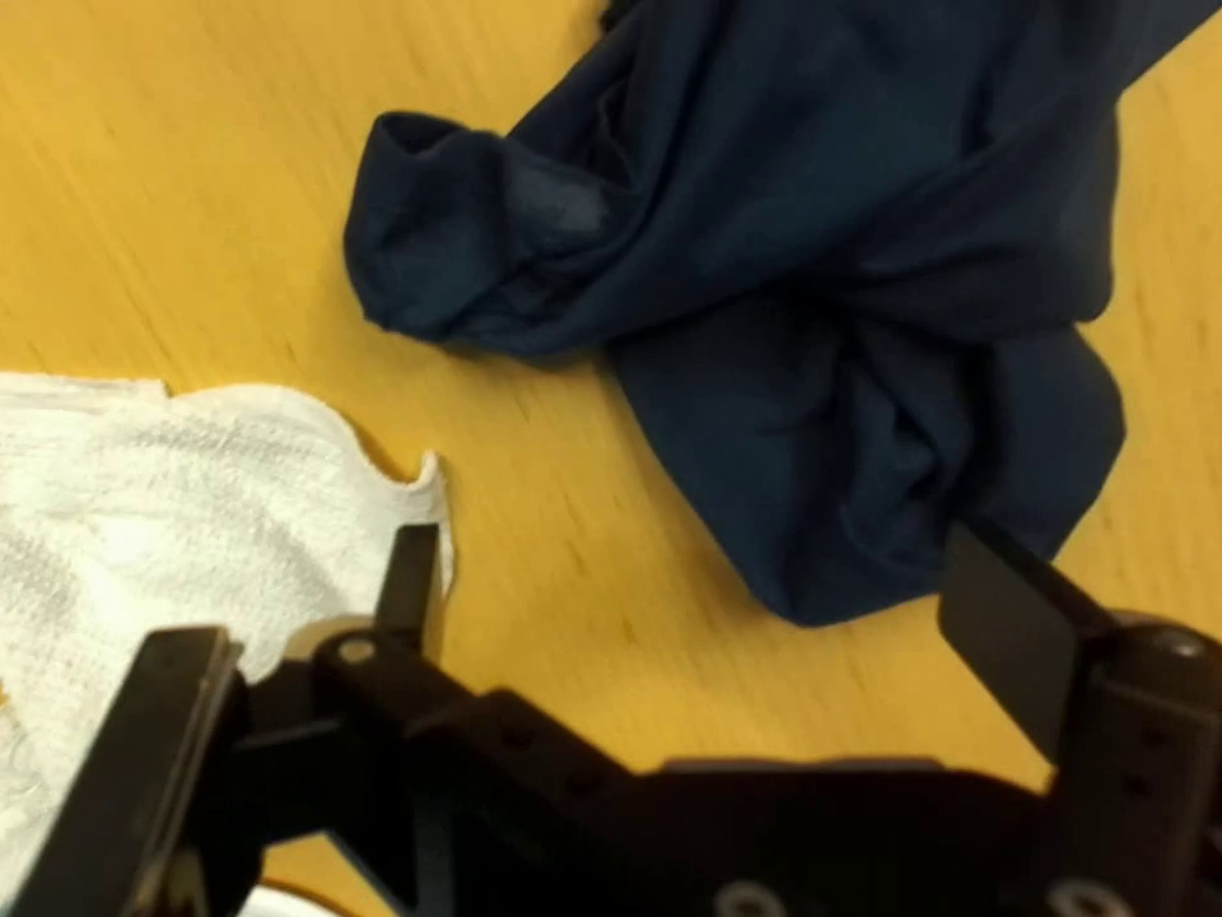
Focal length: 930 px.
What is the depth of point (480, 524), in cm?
35.2
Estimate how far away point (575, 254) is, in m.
0.268
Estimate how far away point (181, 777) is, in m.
0.089
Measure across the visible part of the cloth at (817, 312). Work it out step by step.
Actual size: about 21.6 cm
Edge pixels: (365, 312), (1100, 312)
Size in the image = 1100 - 365 = 735 px
